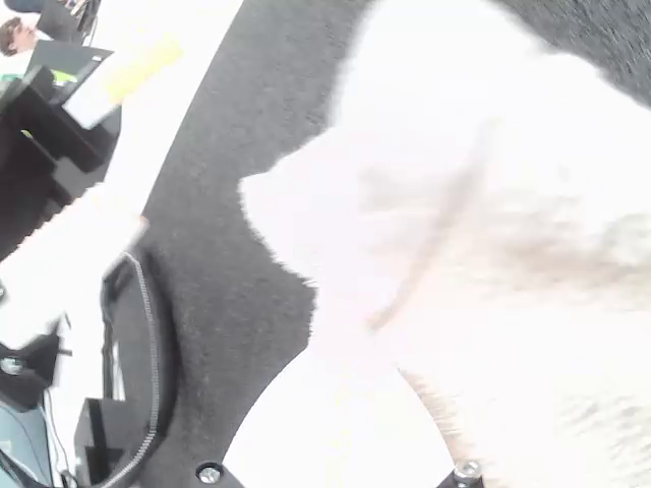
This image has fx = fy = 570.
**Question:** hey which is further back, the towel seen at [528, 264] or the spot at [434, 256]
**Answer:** the spot at [434, 256]

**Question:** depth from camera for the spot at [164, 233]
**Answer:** about 0.359 m

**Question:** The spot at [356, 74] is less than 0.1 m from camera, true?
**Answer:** no

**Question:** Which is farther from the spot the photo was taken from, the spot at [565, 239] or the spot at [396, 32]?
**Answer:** the spot at [396, 32]

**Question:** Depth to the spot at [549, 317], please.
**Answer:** about 0.117 m

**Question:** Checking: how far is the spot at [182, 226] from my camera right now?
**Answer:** about 0.329 m

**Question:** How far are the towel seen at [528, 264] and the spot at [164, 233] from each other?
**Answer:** about 0.283 m

